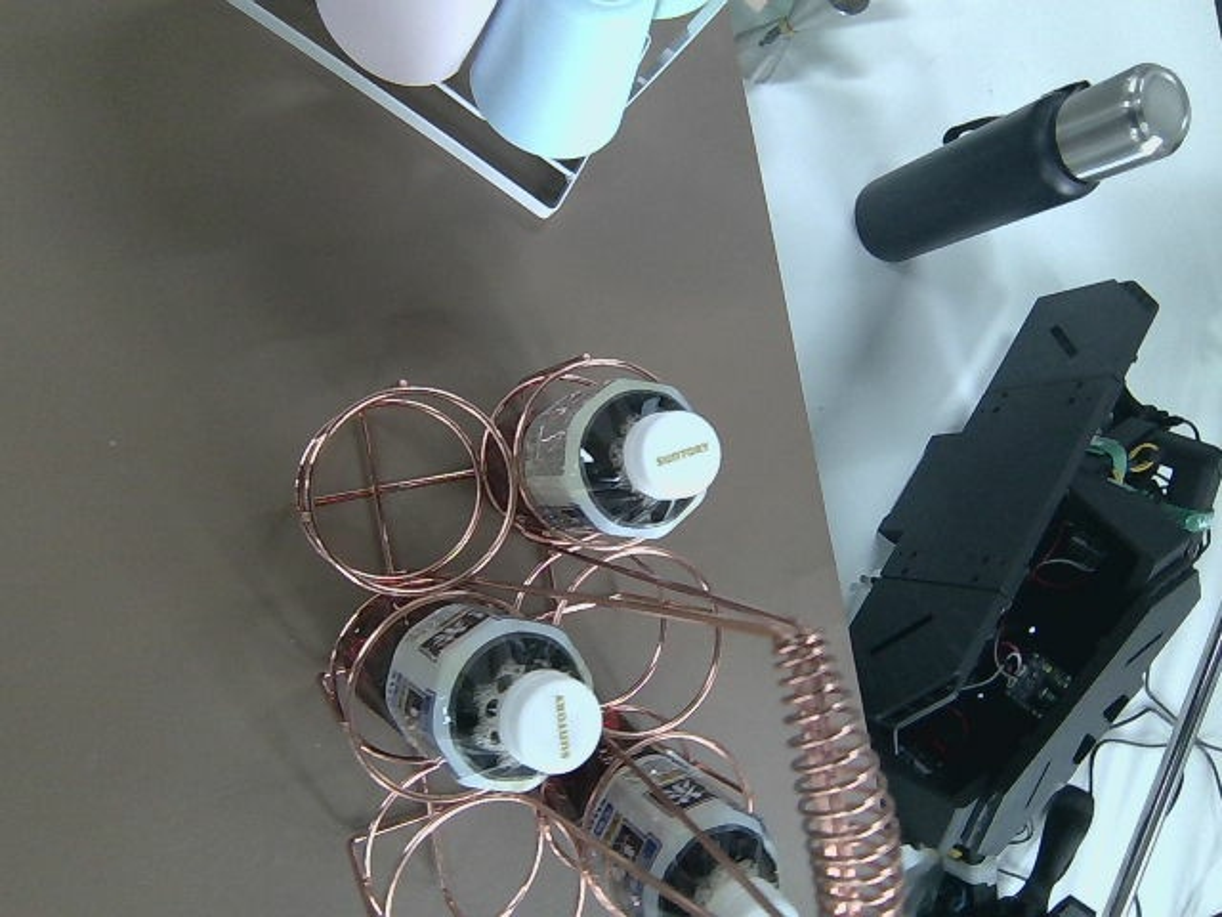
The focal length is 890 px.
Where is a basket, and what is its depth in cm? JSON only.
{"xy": [382, 499], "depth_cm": 47.1}
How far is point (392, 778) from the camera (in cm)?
47.2
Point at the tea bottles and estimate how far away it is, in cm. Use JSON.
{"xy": [648, 455], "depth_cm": 36.0}
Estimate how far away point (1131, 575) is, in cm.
72.3
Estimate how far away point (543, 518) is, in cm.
45.2
